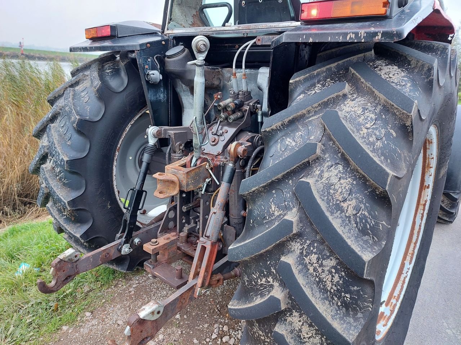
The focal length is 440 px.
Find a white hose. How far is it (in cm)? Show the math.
Location: (243, 67)
Endpoints: (243, 90), (250, 41)
Span in the image = sqrt((250 - 243)^2 + (90 - 41)^2) = 49 px
Actual span: about 25.4 cm
Depth = focal length * actual span / span in the image = 440 * 25.4 / 49 = 228.1 cm
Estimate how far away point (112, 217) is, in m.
2.560
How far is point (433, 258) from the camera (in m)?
3.112
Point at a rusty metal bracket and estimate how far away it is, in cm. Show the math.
Location: (89, 259)
Endpoints: (37, 285), (159, 225)
Span in the image = sqrt((159 - 37)^2 + (285 - 225)^2) = 136 px
Actual span: about 71.0 cm
Depth = focal length * actual span / span in the image = 440 * 71.0 / 136 = 229.7 cm
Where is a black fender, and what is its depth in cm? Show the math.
Location: (145, 61)
Endpoints: (116, 23), (174, 123)
Span in the image = sqrt((174 - 116)^2 + (123 - 23)^2) = 116 px
Actual span: about 64.8 cm
Depth = focal length * actual span / span in the image = 440 * 64.8 / 116 = 245.8 cm
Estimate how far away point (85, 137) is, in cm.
238.1
